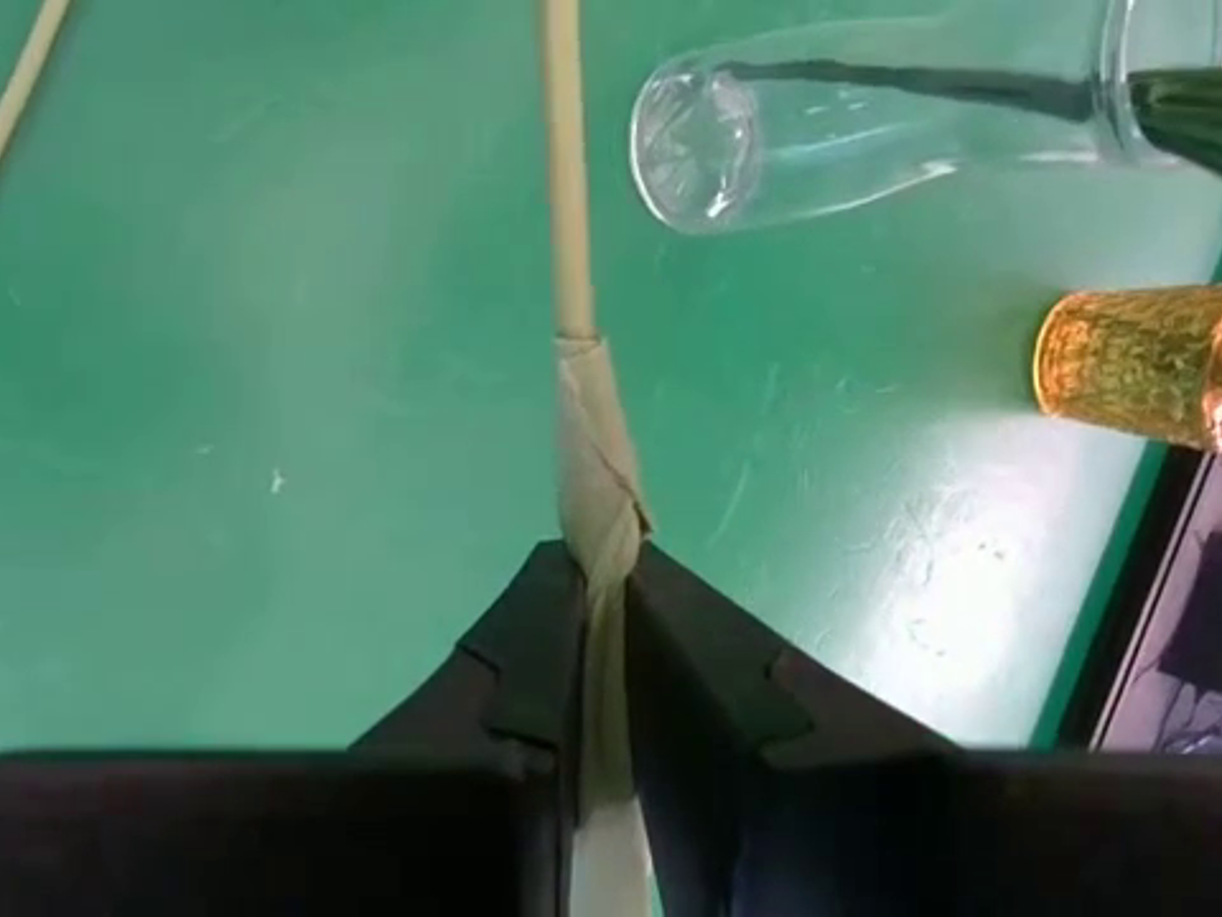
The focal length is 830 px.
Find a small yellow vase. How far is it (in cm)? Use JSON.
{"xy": [1146, 352], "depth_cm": 35.0}
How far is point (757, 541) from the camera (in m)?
0.33
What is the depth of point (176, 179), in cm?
20.9
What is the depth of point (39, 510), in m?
0.21
